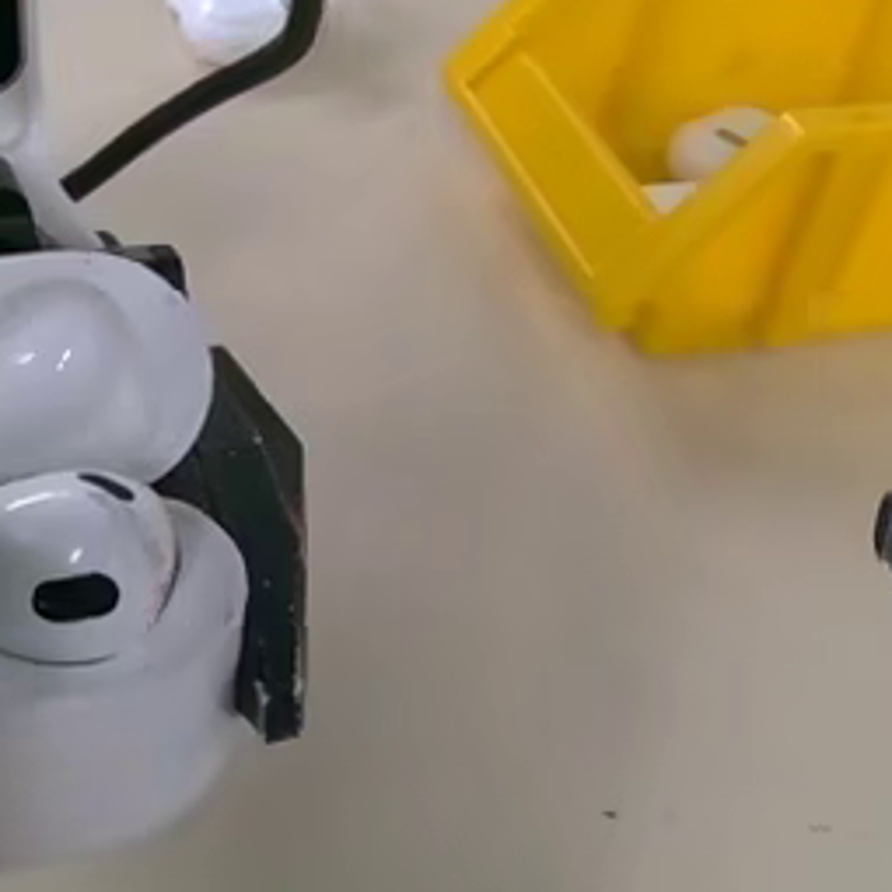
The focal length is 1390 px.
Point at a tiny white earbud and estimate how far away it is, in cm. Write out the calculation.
Position in the image: (64, 561)
Edge pixels: (64, 473), (64, 662)
Apparent span = 662 - 473 = 189 px
True span ≈ 1.5 cm
Distance from the camera = focal length · true span / apparent span = 1390 · 1.5 / 189 = 11.0 cm
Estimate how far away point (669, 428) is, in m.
0.339
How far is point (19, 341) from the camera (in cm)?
11.5
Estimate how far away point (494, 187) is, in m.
0.408
